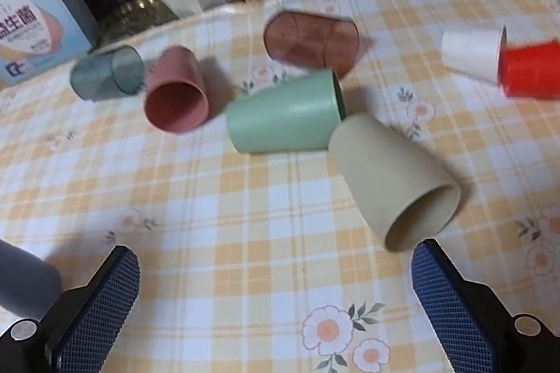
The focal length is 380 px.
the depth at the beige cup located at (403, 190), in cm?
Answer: 23.3
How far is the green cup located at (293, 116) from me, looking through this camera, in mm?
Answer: 315
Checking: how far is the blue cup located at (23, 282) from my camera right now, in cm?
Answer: 27.9
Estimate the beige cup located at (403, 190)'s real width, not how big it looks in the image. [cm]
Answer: 6.3
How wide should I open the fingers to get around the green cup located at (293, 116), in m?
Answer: 0.058
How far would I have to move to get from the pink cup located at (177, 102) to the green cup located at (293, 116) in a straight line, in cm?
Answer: 16.8
